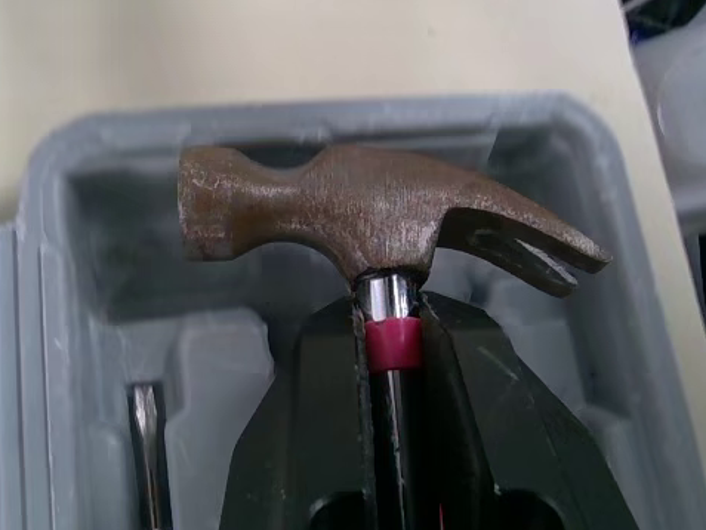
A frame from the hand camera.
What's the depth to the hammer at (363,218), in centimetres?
9.6 centimetres.
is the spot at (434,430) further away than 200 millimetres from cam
No.
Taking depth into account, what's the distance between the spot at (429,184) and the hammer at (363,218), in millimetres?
13 millimetres.
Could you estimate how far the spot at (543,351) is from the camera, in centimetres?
11.7 centimetres.
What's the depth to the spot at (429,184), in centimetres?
9.8 centimetres.
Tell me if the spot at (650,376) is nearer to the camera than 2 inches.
No.
